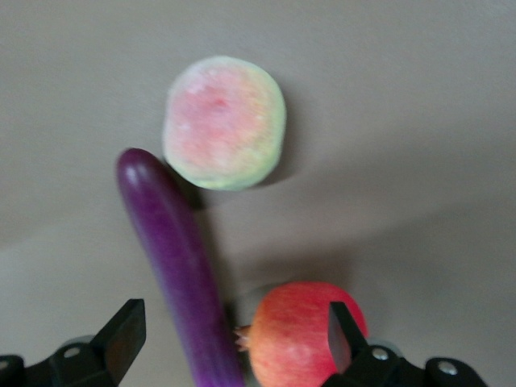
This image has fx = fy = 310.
Prompt: With a tolerance of 1in, is the gripper pointed at the red fruit seen at (287, 344)? Write 1 for yes and 0 for no.
Response: 0

Prompt: What distance along the pointing axis separates the jaws from the red fruit seen at (287, 344)? Tell me briefly.
Response: Roughly 0.3in.

